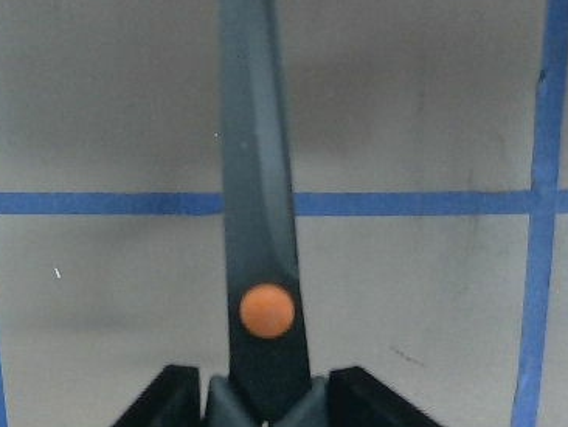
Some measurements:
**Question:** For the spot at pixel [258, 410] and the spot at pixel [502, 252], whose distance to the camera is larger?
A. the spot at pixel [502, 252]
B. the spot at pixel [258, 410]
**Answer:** A. the spot at pixel [502, 252]

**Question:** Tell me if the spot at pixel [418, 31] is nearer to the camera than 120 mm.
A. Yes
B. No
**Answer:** B. No

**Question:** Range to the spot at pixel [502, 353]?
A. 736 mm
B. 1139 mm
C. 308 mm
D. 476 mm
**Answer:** C. 308 mm

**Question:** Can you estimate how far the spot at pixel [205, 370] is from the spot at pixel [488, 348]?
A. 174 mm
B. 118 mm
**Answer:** B. 118 mm

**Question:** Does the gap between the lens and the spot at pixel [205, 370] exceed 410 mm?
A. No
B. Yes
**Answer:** A. No

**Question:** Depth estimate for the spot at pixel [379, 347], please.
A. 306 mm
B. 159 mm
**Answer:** A. 306 mm

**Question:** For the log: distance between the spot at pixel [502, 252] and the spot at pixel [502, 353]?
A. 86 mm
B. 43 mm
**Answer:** B. 43 mm

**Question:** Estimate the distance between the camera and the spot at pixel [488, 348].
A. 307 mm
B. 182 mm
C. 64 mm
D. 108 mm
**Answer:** A. 307 mm

